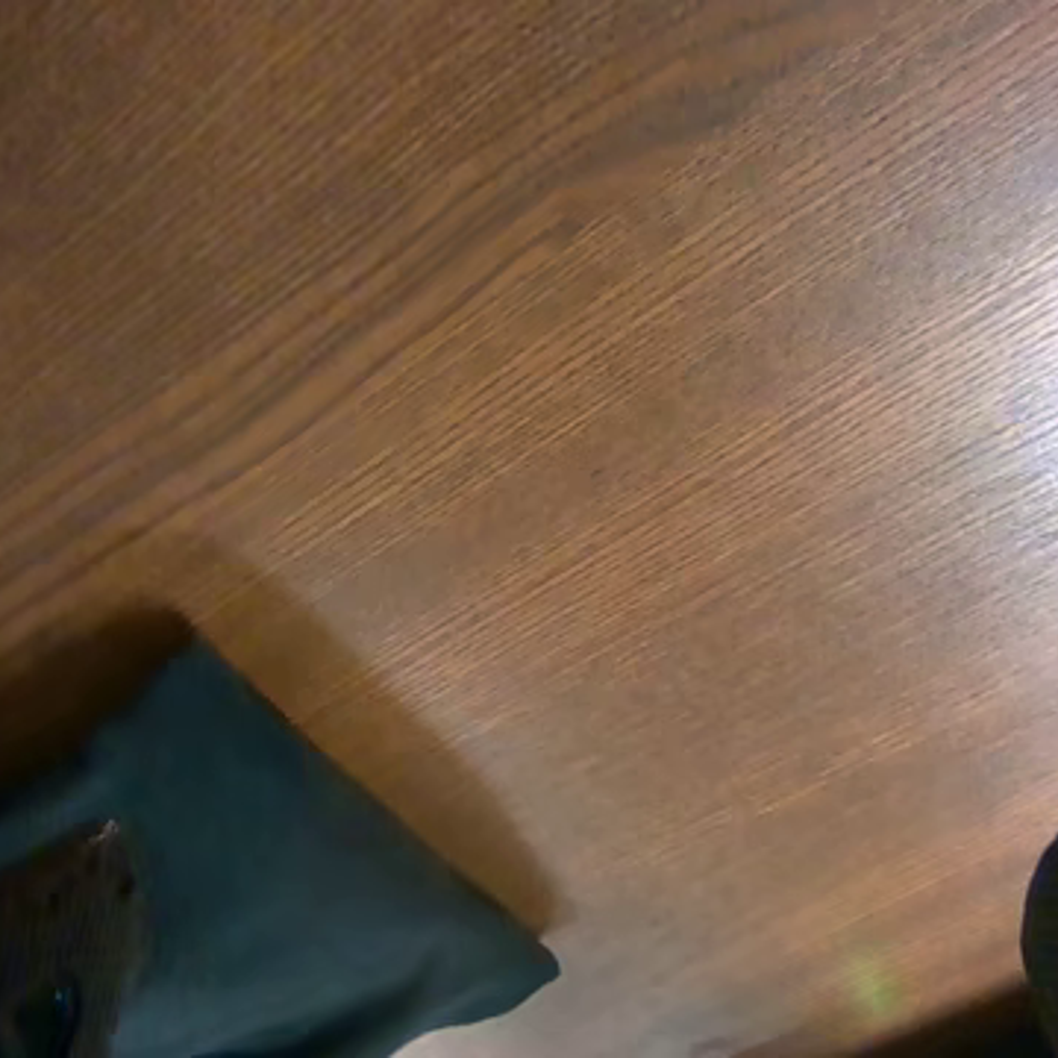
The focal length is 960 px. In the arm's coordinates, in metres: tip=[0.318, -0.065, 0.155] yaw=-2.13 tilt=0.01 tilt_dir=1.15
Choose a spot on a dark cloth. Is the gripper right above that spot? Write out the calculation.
Dark cloth: at (333, 950)
Going straight down, the gripper lands at: (590, 393)
Offset right in the picture ≈ -0.083 m
Offset up in the picture ≈ -0.189 m
Picture right, in the arm's axes = (cos(yaw), sin(yaw)) = (cos(-2.13), sin(-2.13)) = (-0.531, -0.848)
Picture up, in the arm's axes = (-sin(yaw), cos(yaw)) = (0.848, -0.531)
Move = offset right × picture right + offset up × picture up = -0.083 × (-0.531, -0.848) + (-0.189) × (0.848, -0.531) = (-0.116, 0.171) m
Target = tip + move = (0.318, -0.065) + (-0.116, 0.171) = (0.202, 0.106) m
Distance to move = √((-0.116)² + 0.171²) = 0.207 m
Lined up (within 0.02 m)? 0.207 ≥ 0.02, so no
